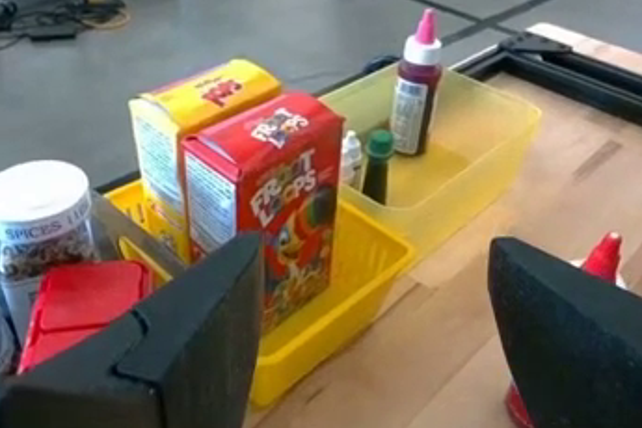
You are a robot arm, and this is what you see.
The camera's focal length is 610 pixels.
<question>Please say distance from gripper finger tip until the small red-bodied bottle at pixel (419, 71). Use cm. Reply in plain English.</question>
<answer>It measures 36.7 cm.</answer>
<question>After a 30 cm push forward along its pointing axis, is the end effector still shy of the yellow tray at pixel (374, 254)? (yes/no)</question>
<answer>no</answer>
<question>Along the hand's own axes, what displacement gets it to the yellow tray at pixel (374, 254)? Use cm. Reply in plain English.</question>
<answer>Go 1.8 cm right, 11.4 cm down and 20.5 cm forward.</answer>
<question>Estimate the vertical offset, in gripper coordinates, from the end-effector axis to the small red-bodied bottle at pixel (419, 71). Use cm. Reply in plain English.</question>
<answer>The gripper should go 4.3 cm down.</answer>
